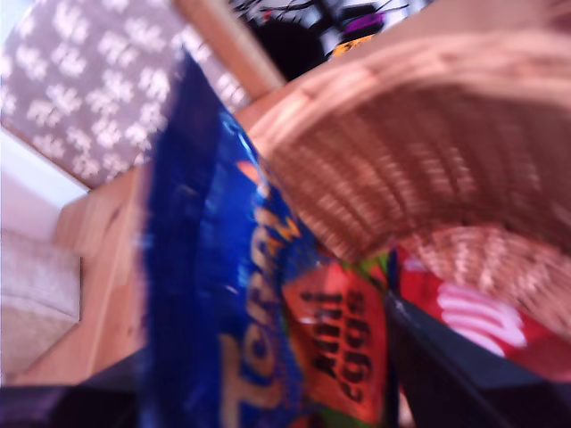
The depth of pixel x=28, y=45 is 40.2 centimetres.
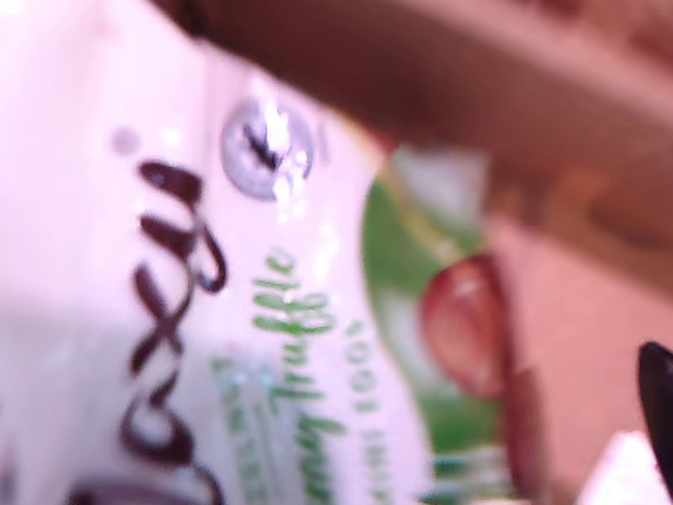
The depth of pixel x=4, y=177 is 9.6 centimetres.
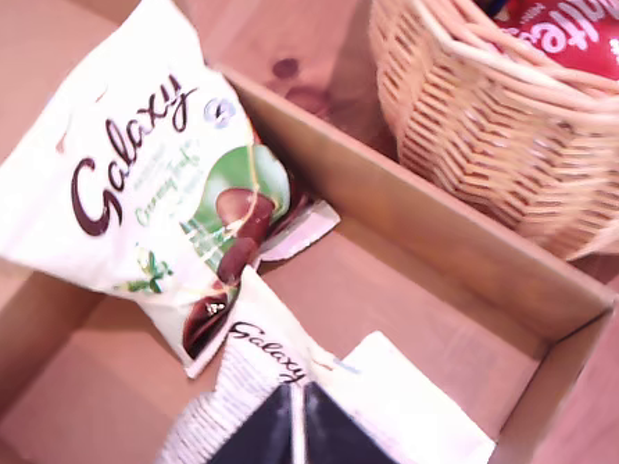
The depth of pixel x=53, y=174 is 24.5 centimetres.
